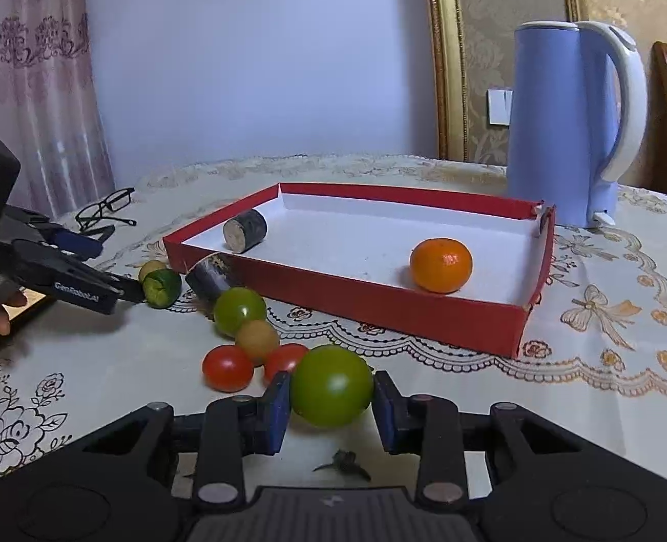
> Which sits further from the lens, point x=54, y=138 or point x=370, y=418?
Point x=54, y=138
> Estimate the distance between the camera and point x=353, y=116.
103 cm
> Where along the depth axis is point x=422, y=260, counting from the camera?
26 cm
